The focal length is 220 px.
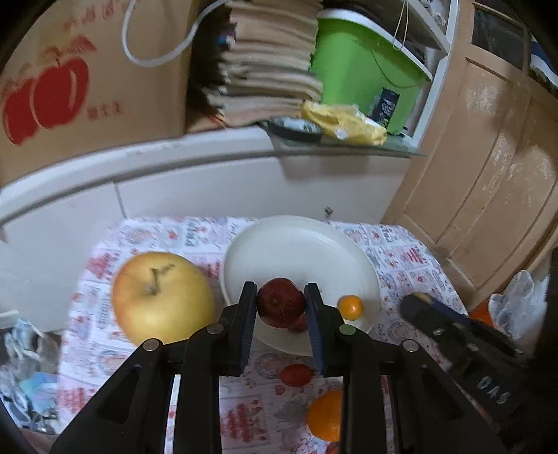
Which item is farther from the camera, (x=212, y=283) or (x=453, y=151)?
(x=453, y=151)

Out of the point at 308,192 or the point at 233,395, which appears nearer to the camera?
the point at 233,395

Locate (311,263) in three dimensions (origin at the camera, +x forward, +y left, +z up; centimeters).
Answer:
(27.9, -4.4, -3.9)

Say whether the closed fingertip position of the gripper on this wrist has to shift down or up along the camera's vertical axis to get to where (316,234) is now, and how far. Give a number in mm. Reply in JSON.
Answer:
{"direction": "up", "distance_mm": 32}

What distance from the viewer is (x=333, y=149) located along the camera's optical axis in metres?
0.415

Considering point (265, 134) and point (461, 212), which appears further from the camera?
point (461, 212)

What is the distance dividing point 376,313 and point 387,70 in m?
0.520

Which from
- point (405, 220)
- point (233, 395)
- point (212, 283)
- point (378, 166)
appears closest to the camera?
point (233, 395)

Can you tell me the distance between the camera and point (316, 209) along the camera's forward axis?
52.3 centimetres

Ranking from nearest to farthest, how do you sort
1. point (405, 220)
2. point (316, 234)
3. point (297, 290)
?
point (297, 290), point (316, 234), point (405, 220)

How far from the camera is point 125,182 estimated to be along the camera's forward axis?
24.0 centimetres

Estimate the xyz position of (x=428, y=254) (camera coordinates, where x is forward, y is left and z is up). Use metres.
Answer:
(0.343, -0.295, -0.042)

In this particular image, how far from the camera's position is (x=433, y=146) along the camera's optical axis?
66.6cm

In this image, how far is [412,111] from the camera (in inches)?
22.21

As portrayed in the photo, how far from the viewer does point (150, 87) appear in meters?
0.186

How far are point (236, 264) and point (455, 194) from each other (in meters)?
0.891

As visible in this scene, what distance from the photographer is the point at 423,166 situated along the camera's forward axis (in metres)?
0.736

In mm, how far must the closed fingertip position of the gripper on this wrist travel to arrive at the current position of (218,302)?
115

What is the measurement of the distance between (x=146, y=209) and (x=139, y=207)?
1.3 centimetres

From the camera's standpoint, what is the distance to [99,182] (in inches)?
8.38

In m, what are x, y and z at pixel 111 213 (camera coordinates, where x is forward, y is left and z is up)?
(0.251, 0.250, 0.029)

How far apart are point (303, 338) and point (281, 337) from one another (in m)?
0.024

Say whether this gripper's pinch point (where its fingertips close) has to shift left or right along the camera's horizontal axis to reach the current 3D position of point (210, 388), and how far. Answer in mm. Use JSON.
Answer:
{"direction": "left", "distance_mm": 20}

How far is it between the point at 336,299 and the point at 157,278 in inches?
7.81

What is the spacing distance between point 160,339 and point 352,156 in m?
0.494

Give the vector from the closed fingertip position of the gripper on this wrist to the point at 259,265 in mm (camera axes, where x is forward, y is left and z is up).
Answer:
(130, 23, -4)

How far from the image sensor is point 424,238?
81.8 cm
